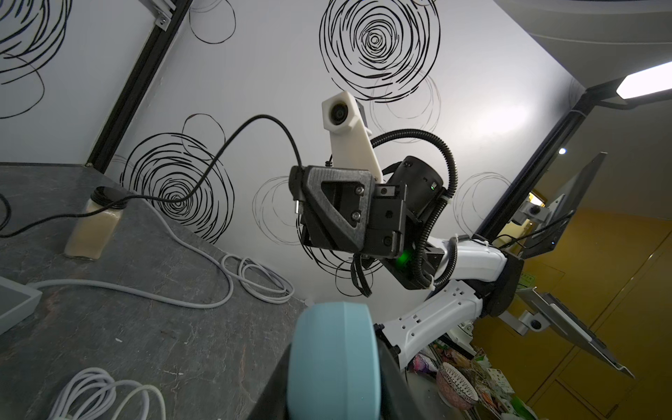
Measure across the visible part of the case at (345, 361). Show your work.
True size ≈ 2.6 cm
Opposite edges: (289, 361), (378, 361)
Apparent size = 378 - 289 = 89 px
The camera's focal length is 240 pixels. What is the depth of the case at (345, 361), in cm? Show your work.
Distance from the camera = focal length · true size / apparent size = 240 · 2.6 / 89 = 7.0 cm
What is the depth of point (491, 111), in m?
0.658
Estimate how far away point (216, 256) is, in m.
0.597
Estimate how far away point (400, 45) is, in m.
0.631
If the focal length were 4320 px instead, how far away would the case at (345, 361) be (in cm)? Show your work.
Distance from the camera = focal length · true size / apparent size = 4320 · 2.6 / 89 = 126.2 cm
